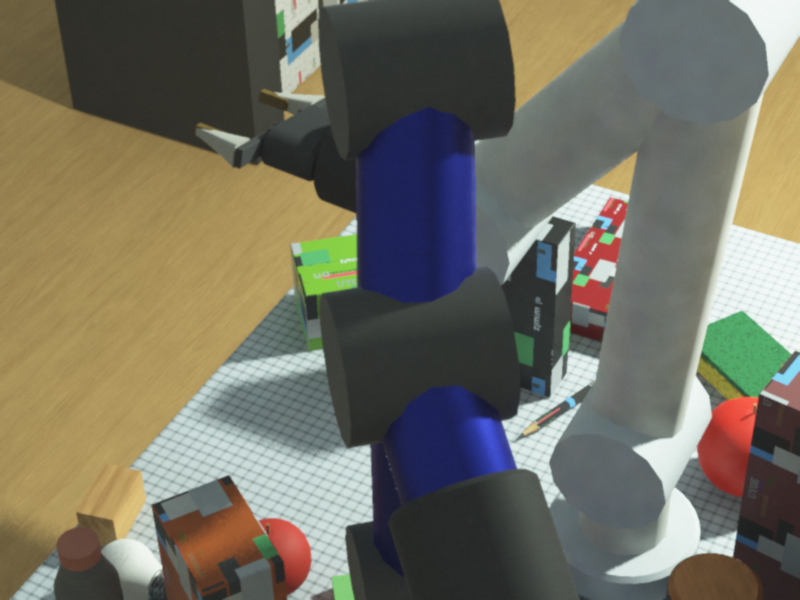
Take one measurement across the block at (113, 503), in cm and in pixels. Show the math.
Actual span ≈ 4.7 cm
Endpoints: (89, 489), (136, 517)
Span in the image = sqrt((136 - 89)^2 + (517 - 489)^2) = 55 px
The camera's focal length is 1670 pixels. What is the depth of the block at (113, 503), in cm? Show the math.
Depth = focal length * actual span / span in the image = 1670 * 4.7 / 55 = 142.7 cm
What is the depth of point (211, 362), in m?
2.470
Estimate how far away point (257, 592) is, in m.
1.151
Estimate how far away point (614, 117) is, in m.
1.051
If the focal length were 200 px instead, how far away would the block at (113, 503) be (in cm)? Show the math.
Depth = focal length * actual span / span in the image = 200 * 4.7 / 55 = 17.1 cm
